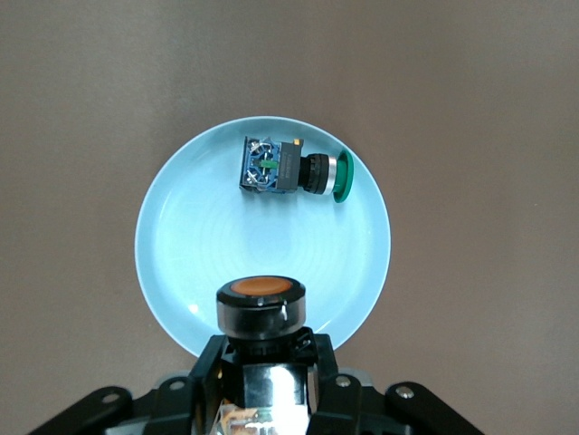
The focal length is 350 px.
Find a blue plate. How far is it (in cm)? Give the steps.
Location: (208, 233)
Endpoints: (135, 241), (388, 226)
Size in the image = √((388 - 135)² + (241 - 226)²) = 253 px
Actual size ≈ 18.1 cm
Distance from the camera = focal length × actual size / size in the image = 350 × 18.1 / 253 = 25.0 cm
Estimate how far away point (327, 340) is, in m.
0.15
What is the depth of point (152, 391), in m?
0.12
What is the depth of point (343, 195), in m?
0.25
